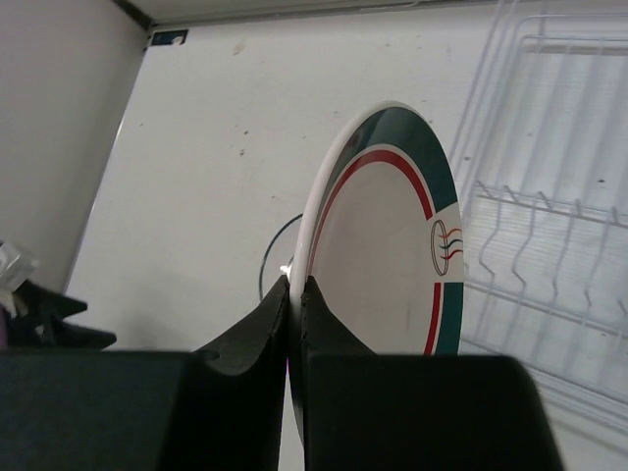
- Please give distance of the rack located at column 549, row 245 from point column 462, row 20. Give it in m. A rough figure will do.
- Around 0.33 m
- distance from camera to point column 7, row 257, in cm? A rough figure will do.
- Around 40 cm
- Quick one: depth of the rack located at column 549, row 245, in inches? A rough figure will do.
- Around 17 in
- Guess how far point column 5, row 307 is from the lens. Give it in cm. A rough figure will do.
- Around 42 cm
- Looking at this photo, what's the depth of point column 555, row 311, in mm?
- Around 409 mm
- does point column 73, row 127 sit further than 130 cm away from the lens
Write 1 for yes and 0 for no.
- 0
